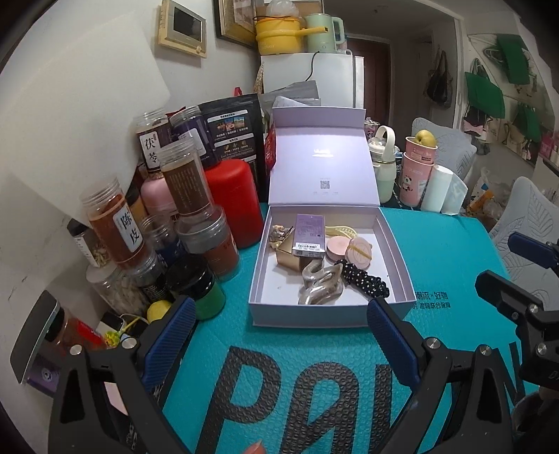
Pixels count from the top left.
**Question:** Find the table and give the pixel. Format: JSON
**Answer:** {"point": [438, 244]}

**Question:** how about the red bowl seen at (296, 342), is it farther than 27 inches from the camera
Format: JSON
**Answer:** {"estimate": null}

**Question:** What's the straight distance from the lavender gift box seen at (259, 290) over to the point at (306, 175)? [inches] Format: JSON
**Answer:** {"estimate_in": 9.9}

